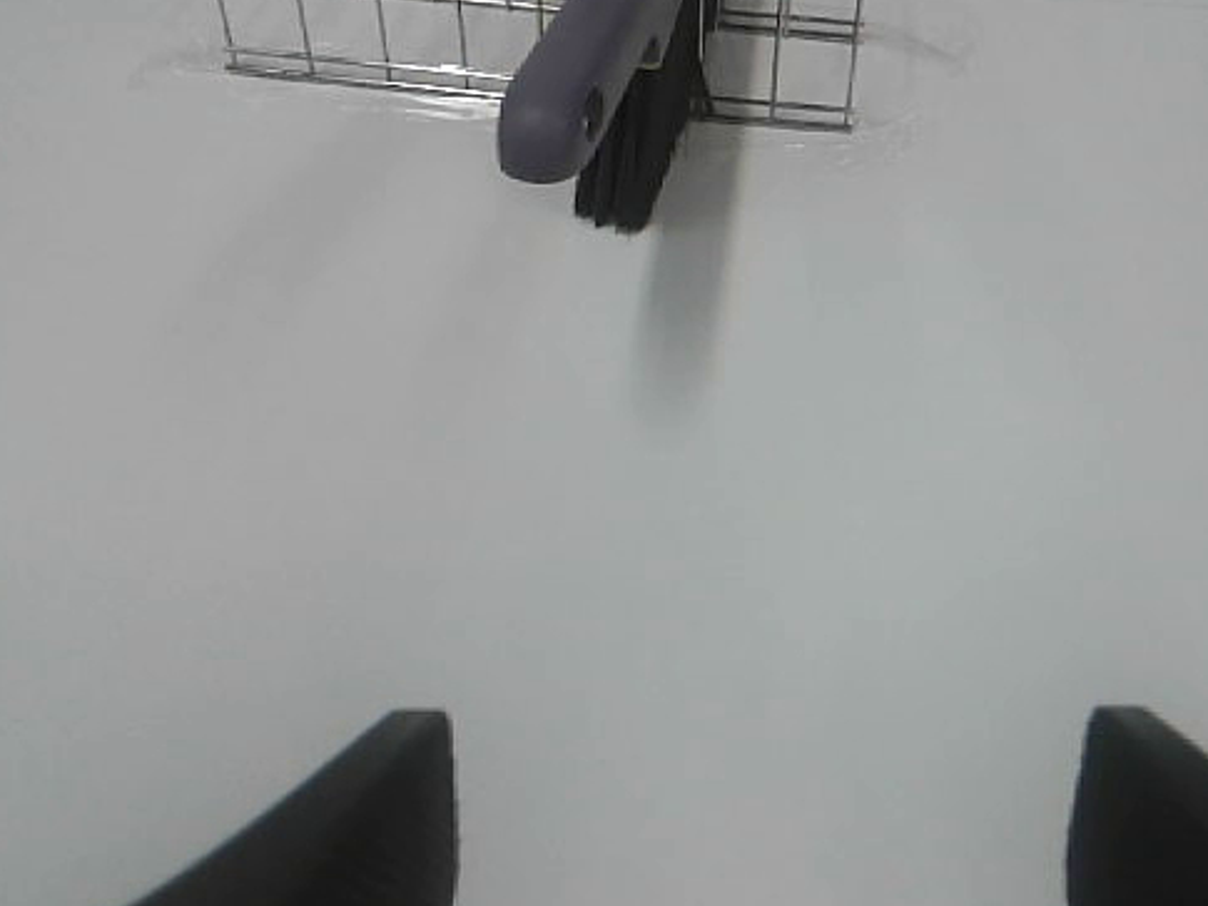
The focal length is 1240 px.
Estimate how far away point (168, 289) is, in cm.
49.2
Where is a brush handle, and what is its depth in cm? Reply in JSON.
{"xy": [606, 33], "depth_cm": 40.5}
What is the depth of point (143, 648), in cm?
39.1
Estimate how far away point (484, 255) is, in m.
0.519
